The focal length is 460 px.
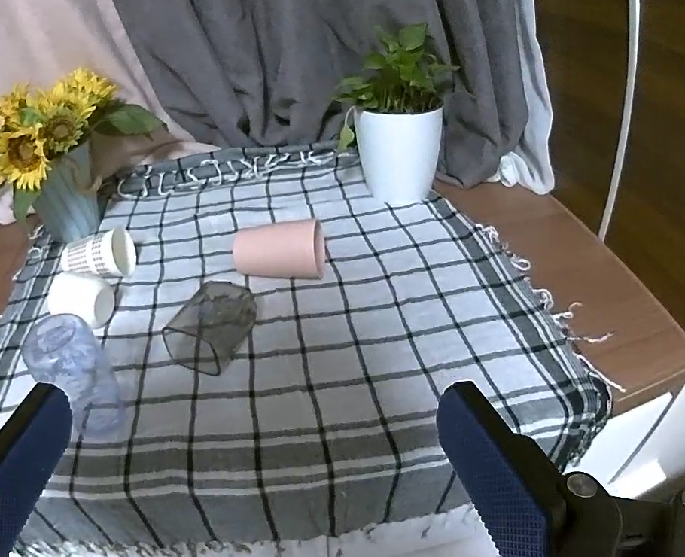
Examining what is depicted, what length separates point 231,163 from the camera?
80.8 centimetres

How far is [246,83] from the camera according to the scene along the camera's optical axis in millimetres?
736

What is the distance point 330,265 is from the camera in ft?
1.984

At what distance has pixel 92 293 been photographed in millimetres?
486

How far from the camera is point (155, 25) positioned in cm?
63.4

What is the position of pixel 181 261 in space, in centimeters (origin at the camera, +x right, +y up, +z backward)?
(-22.5, 2.3, -62.3)

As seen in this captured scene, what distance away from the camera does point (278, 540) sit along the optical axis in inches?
17.24

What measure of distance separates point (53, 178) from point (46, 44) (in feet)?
0.844

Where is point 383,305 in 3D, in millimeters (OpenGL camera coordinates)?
(48, -31, -543)

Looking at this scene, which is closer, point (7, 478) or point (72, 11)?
point (7, 478)

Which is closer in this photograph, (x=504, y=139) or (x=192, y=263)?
(x=192, y=263)

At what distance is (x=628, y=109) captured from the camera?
511 mm

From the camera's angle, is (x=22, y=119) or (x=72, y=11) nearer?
(x=22, y=119)

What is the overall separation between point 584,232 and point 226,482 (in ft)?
2.009

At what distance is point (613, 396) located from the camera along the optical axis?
1.373 ft

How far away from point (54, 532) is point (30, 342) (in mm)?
232

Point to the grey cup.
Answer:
(209, 326)

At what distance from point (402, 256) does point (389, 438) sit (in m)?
0.279
